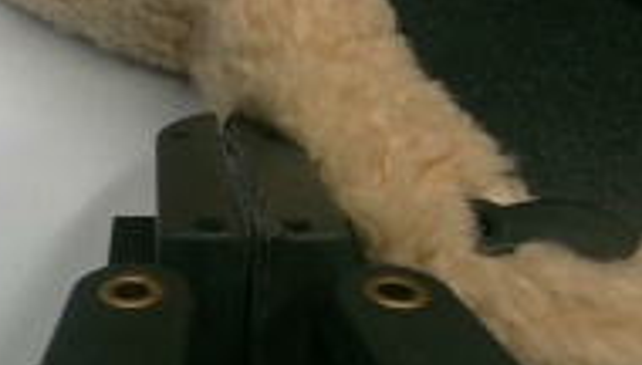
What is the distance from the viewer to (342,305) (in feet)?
0.245

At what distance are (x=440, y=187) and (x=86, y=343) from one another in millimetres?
48

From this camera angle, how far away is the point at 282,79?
0.096 meters

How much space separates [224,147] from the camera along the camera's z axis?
99 millimetres

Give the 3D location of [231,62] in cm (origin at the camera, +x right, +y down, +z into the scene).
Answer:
(-1.2, -1.6, 9.8)

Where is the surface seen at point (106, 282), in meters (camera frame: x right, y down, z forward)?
(-0.022, 0.010, 0.074)

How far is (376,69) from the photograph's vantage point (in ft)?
0.324

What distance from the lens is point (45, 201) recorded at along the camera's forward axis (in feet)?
0.350

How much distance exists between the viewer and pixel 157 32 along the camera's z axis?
0.103 meters

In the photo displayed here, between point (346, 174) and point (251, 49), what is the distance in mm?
20

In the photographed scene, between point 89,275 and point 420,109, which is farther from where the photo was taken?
point 420,109

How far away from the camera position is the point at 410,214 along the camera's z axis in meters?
0.090

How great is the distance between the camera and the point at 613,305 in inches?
3.37

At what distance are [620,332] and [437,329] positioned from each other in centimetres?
2.3

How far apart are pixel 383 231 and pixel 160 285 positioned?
2.8 centimetres

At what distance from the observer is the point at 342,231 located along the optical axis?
0.264 ft

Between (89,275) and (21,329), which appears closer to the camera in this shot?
(89,275)

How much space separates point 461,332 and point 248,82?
0.043 m

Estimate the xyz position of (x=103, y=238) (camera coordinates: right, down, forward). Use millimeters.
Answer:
(-32, 8, 106)

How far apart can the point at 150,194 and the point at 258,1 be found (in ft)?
0.114
